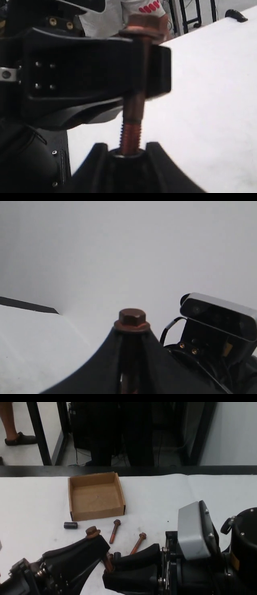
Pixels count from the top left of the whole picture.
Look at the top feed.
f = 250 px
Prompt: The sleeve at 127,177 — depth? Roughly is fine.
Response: 10 cm

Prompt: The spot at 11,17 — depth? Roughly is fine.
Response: 18 cm

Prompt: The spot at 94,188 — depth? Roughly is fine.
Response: 8 cm

